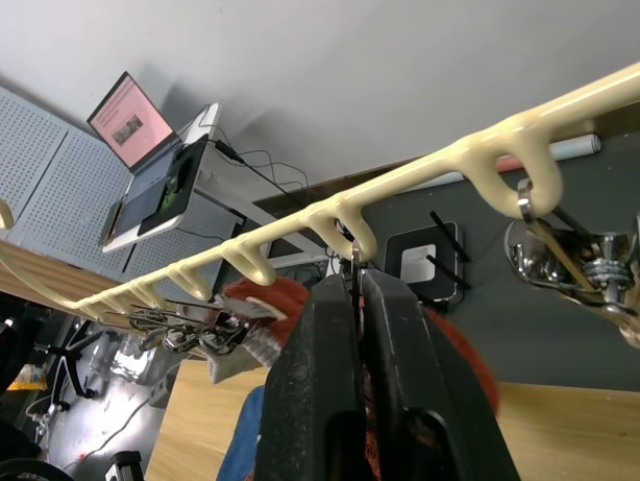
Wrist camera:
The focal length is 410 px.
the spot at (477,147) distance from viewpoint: 7.6 cm
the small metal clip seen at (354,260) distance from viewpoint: 9.8 cm
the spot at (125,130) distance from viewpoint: 126.8 cm
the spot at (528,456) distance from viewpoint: 26.3 cm
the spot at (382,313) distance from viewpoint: 7.6 cm
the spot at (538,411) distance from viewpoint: 26.9 cm
